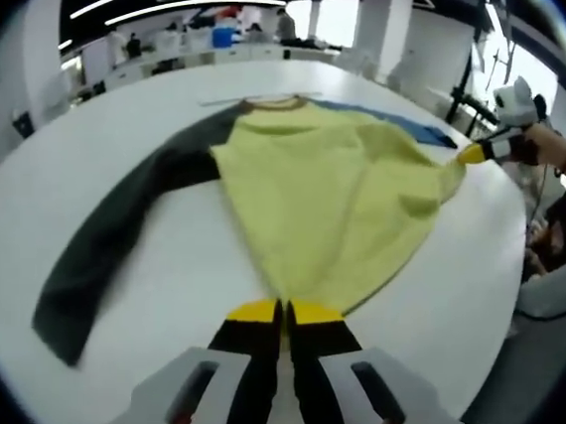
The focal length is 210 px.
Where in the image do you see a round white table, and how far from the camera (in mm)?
[145,305], 117 mm

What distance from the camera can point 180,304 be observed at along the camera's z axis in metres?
0.123

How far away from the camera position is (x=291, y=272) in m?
0.141

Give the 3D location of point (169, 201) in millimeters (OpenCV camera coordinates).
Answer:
(-111, -11, 185)

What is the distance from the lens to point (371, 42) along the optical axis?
2879 mm

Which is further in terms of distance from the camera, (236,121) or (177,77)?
(177,77)

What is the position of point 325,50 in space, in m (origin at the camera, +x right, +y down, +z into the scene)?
(0.571, -2.170, 2.179)

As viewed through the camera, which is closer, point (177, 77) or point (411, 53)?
point (177, 77)

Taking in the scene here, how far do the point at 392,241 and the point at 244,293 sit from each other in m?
0.133

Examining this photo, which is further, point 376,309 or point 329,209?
point 329,209

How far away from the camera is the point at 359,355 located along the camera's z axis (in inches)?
2.35

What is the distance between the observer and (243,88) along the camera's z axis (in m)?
0.442

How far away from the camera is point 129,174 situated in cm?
20.0

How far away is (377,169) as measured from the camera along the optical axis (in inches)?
9.40

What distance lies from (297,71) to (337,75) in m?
0.171

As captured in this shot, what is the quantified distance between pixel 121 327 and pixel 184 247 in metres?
0.085

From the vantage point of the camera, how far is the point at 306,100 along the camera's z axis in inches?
15.14

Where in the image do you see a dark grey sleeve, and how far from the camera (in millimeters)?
(105, 245), 137 millimeters

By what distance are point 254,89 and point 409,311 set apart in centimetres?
51.1
